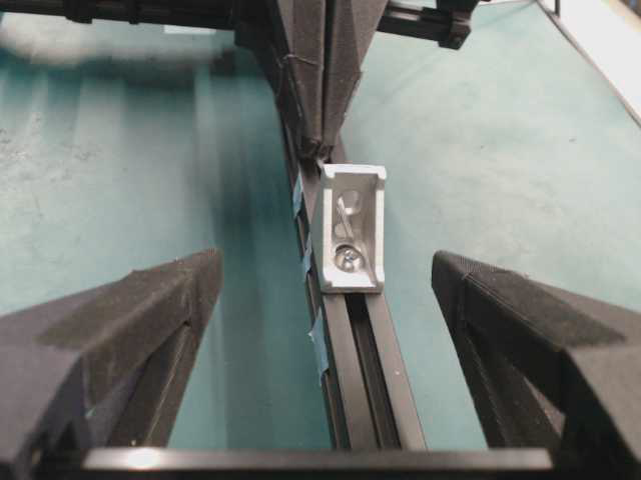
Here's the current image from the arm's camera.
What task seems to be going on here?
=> Handling a bracket on a rail
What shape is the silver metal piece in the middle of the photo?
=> It is a rectangular block with a hollowed-out front and raised sides.
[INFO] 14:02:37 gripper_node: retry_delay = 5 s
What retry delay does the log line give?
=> The log line gives a retry delay of 5 s.
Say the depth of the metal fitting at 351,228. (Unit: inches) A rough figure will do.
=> As far as I can tell, the metal fitting at 351,228 is 8 inches from the camera.
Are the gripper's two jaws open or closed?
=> Open
